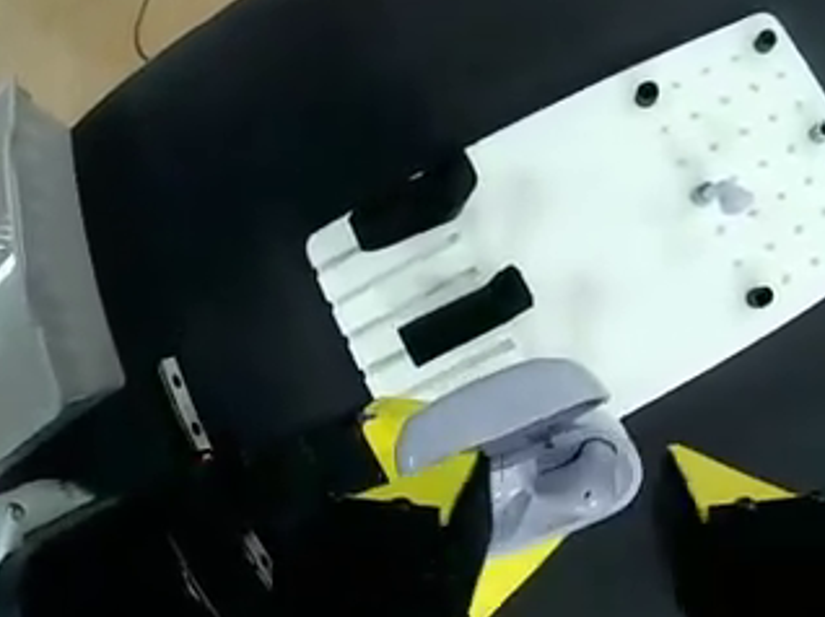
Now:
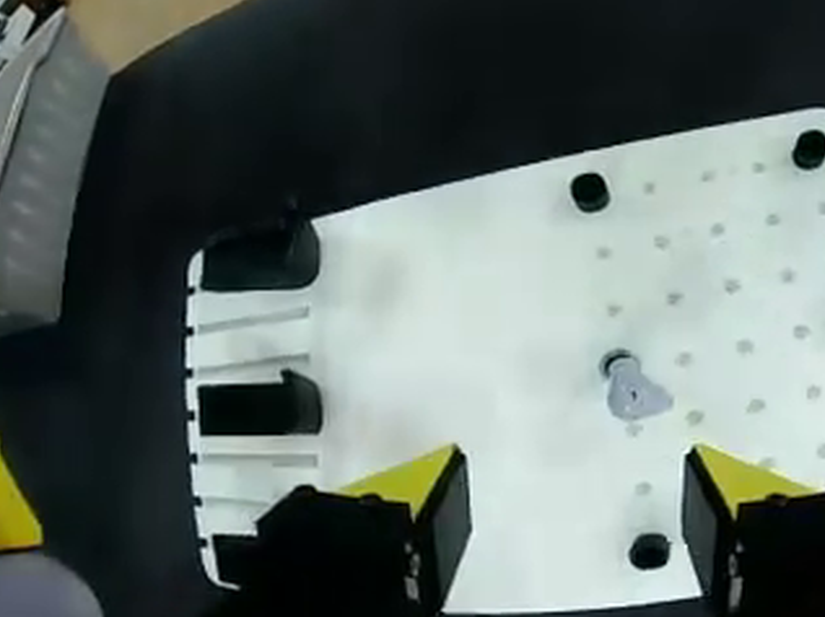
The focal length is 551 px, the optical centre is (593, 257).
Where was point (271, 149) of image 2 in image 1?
[343, 129]
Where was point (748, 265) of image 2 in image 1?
[749, 117]
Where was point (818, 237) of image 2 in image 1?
[782, 92]
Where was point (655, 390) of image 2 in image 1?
[744, 192]
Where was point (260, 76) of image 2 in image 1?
[292, 73]
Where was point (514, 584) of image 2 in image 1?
[688, 354]
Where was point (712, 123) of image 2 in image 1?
[695, 34]
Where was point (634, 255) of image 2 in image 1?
[682, 126]
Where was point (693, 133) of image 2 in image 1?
[690, 44]
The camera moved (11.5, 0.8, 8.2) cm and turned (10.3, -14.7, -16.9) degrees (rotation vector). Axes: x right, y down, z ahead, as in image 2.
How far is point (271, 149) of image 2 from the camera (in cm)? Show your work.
In image 1: (343, 129)
Lens distortion: too large to triangulate
Estimated depth ≈ 23.7 cm
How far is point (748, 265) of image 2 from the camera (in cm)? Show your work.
In image 1: (749, 117)
Lens distortion: too large to triangulate
Estimated depth ≈ 17.8 cm
